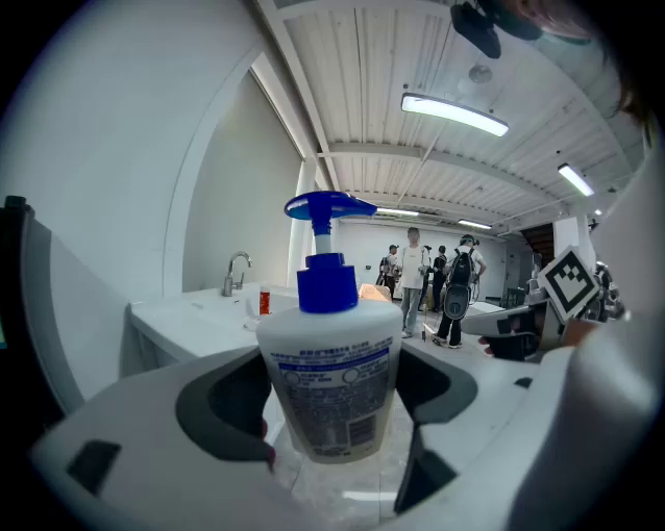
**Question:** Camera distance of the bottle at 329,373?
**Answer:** 2.5 inches.

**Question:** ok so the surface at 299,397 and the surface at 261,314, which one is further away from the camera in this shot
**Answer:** The surface at 261,314.

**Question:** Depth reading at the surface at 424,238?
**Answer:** 181.3 inches.

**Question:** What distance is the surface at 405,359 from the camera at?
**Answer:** 3.1 inches.

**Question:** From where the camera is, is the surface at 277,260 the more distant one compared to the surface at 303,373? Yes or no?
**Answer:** Yes.

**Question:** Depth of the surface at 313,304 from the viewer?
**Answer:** 3.1 inches.

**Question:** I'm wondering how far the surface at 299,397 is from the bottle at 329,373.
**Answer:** 1.0 inches.

